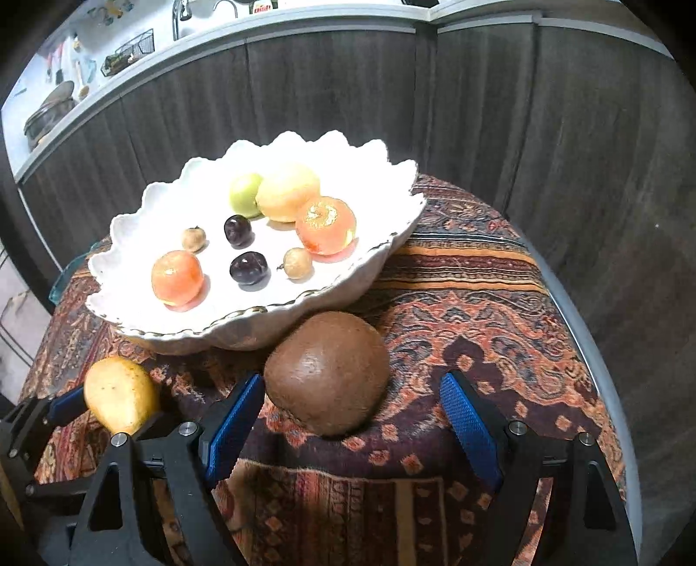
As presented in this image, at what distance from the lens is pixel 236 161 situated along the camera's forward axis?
275 mm

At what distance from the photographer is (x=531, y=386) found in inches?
5.40

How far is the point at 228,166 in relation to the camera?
0.27 metres

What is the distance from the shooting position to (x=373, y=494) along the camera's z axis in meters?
0.11

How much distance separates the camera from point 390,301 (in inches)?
7.47

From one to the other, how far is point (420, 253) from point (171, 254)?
20.5 centimetres

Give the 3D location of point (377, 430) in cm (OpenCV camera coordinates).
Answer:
(1.3, 7.0, 13.0)

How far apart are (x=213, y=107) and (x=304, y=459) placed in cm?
75.1

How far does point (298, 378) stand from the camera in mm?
110

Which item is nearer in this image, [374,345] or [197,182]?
[374,345]

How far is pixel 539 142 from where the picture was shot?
237 millimetres

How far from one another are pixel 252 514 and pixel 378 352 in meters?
0.11

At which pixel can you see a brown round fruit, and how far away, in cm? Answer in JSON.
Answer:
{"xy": [329, 375], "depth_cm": 10.8}

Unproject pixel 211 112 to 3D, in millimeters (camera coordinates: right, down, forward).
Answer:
(-362, -476, 494)

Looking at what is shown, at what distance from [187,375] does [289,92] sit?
0.65 m

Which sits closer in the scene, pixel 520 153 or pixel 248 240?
pixel 248 240

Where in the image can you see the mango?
[120,394]

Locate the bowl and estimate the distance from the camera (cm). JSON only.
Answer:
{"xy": [131, 244], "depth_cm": 18.9}

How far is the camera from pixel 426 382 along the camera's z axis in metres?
0.15

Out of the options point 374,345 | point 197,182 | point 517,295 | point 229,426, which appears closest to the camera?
point 229,426
